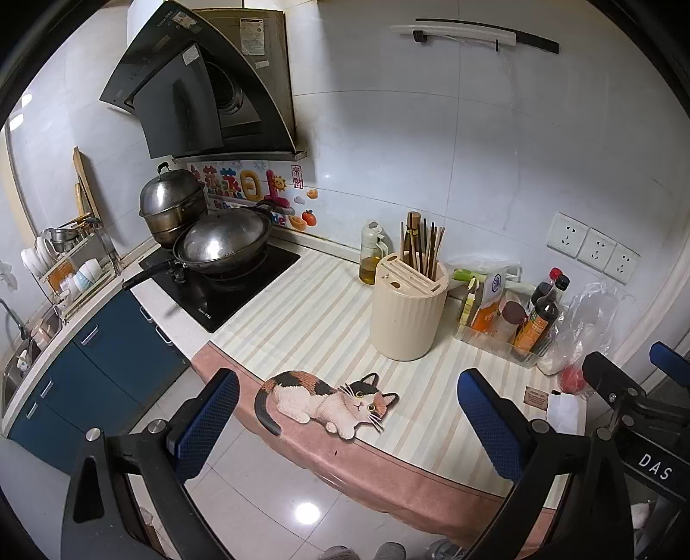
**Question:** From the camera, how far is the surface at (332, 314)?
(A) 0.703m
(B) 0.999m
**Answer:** A

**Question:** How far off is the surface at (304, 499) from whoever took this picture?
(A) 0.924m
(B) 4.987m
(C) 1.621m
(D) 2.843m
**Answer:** A

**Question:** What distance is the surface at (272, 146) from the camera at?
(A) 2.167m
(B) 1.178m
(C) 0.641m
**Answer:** C

